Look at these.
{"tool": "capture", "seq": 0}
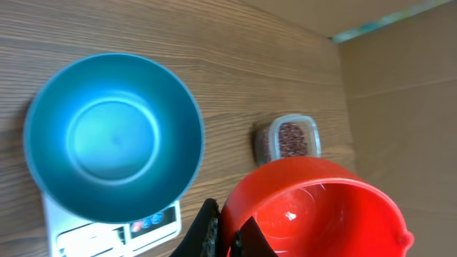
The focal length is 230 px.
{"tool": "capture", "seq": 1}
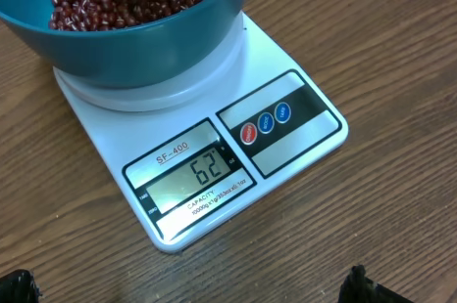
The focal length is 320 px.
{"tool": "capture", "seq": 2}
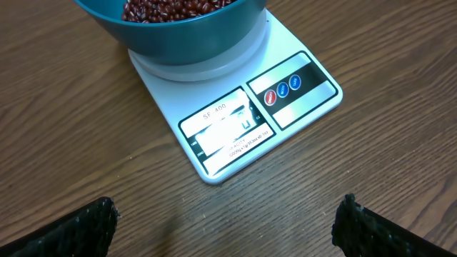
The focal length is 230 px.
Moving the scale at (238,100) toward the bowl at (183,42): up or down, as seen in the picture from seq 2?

Up.

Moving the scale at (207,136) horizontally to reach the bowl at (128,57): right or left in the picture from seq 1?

Left.

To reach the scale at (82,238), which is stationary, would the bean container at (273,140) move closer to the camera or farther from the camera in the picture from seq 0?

Closer.

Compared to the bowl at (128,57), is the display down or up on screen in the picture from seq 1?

Down.

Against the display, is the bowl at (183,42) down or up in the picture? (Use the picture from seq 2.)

Up.

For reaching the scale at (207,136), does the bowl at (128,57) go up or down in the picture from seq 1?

Down.

